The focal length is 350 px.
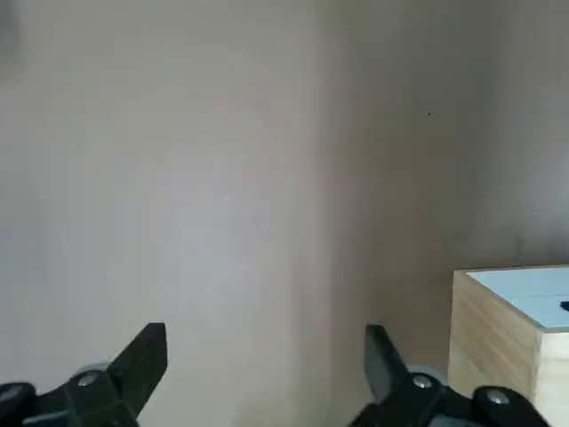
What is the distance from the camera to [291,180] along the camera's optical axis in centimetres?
55.8

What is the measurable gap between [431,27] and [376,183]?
9.73 inches

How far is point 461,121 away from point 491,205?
148 mm

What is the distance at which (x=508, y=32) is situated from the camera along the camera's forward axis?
0.517m

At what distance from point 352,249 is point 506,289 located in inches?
9.17

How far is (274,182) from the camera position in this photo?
0.559 m

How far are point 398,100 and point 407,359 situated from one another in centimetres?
45.2

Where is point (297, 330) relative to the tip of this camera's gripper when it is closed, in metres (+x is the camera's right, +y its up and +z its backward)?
(0.028, -0.147, -0.453)

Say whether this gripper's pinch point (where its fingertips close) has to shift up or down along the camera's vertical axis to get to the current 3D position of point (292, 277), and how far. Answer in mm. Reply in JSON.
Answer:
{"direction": "down", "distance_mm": 49}

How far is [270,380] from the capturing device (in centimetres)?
62.9

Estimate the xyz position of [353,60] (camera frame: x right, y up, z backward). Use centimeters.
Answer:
(10.3, 24.0, -52.4)

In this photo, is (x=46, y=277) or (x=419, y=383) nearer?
(x=419, y=383)

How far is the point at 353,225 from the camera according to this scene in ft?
1.881

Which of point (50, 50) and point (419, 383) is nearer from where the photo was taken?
point (419, 383)

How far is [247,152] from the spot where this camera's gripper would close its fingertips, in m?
0.426

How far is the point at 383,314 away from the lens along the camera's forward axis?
23.81 inches

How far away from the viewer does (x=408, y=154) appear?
0.552 metres

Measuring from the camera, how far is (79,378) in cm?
9.6

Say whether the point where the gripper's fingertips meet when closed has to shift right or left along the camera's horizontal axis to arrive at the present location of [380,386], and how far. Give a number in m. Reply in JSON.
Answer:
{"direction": "right", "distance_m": 0.040}

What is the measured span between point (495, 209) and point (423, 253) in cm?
13.8

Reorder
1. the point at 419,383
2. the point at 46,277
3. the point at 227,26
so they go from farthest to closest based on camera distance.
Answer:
the point at 46,277
the point at 227,26
the point at 419,383

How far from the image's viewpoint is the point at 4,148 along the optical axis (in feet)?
1.789

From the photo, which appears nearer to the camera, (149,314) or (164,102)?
(164,102)

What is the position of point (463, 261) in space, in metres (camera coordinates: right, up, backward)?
(0.304, -0.073, -0.587)

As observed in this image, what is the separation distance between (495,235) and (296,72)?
42.5cm

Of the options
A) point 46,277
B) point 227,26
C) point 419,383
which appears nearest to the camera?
point 419,383

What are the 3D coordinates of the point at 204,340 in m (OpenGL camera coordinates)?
(-0.144, -0.217, -0.612)
